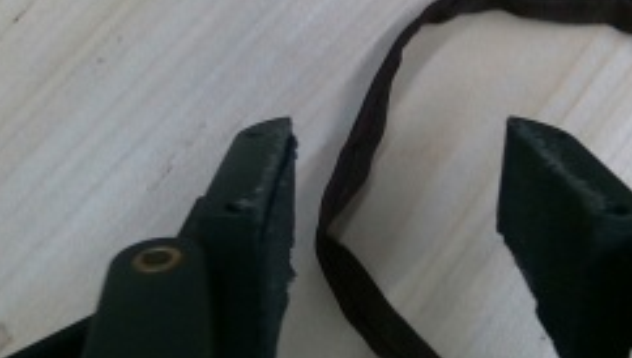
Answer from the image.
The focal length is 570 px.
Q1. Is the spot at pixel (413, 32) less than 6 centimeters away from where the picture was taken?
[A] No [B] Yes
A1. A

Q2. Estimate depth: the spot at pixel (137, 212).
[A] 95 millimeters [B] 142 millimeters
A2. B

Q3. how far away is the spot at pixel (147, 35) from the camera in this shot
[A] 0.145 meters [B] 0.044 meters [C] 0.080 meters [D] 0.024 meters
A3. A

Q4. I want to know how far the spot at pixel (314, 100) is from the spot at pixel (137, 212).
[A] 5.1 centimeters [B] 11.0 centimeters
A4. A

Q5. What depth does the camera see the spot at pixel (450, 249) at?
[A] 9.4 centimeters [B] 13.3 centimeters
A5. B

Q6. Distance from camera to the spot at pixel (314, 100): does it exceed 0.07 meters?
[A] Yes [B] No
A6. A

